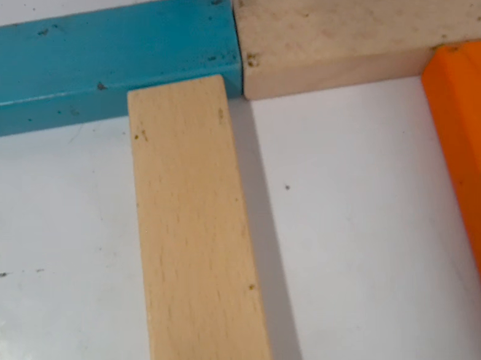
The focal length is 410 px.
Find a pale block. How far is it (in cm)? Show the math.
Location: (201, 256)
Edge pixels: (142, 264), (253, 244)
Size in the image = √((253 − 142)² + (264 − 244)²) = 113 px
True size ≈ 2.9 cm
Depth = focal length × true size ÷ size in the image = 410 × 2.9 ÷ 113 = 10.5 cm
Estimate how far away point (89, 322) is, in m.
0.115
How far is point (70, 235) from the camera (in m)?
0.123
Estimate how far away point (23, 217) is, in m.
0.125
